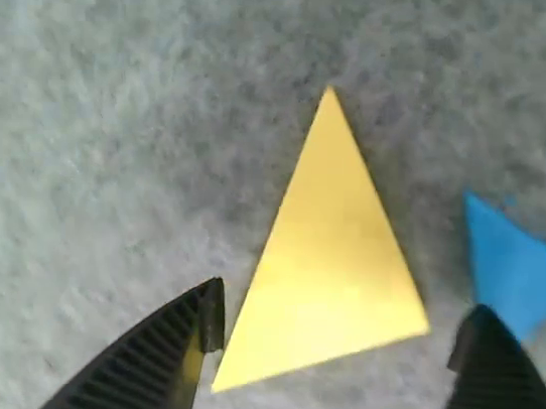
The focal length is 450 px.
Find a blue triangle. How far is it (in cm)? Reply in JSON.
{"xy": [521, 273], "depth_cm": 11.8}
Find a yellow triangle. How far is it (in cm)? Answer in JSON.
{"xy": [332, 293], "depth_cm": 13.6}
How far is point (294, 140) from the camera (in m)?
0.129
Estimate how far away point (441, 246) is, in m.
0.126
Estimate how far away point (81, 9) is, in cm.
13.6
